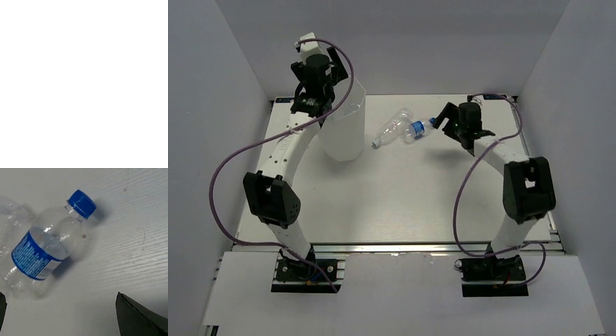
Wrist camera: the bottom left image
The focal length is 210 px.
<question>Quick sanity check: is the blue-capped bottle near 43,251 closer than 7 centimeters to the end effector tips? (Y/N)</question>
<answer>N.</answer>
